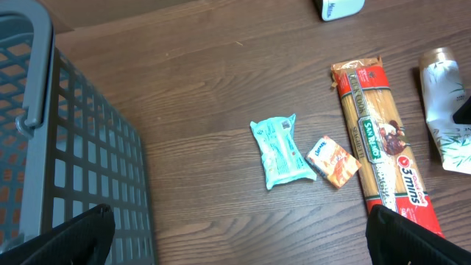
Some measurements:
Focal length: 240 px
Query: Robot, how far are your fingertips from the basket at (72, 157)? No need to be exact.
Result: 9in
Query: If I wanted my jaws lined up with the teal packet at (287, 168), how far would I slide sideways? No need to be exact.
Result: right: 3in
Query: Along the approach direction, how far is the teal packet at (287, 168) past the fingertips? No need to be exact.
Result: 10in
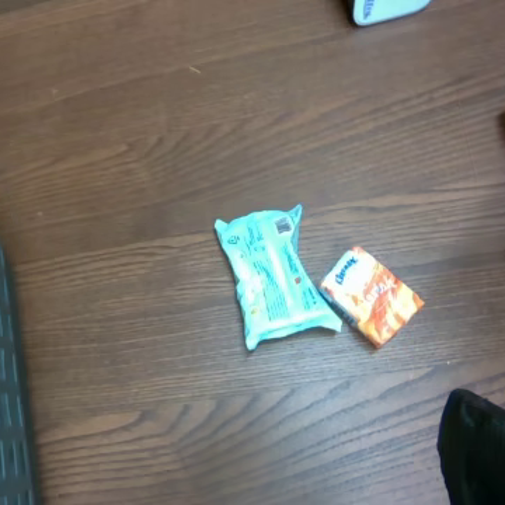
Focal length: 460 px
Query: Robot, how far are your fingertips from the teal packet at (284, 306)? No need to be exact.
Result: 12in
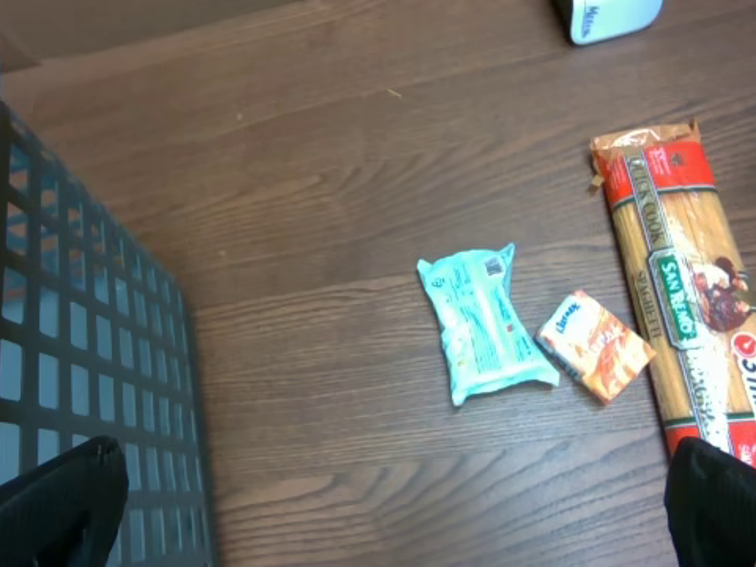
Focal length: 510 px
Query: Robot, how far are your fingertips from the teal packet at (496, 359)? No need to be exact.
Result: 12in
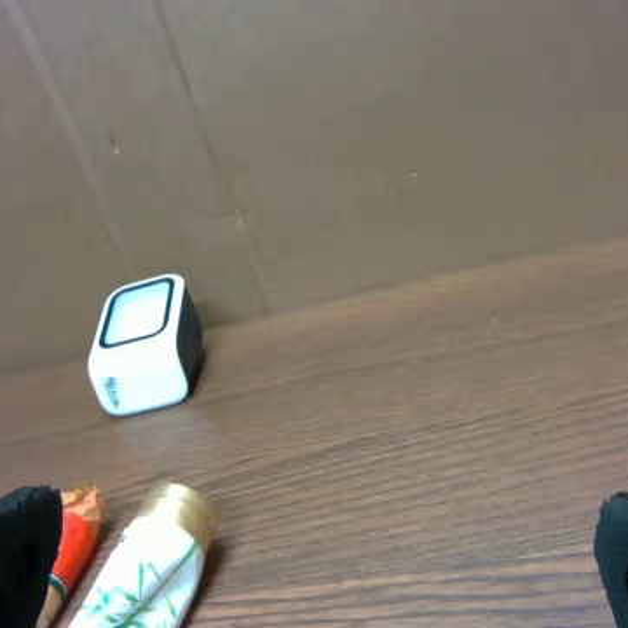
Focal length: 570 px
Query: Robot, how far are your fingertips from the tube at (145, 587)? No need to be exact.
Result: 9in
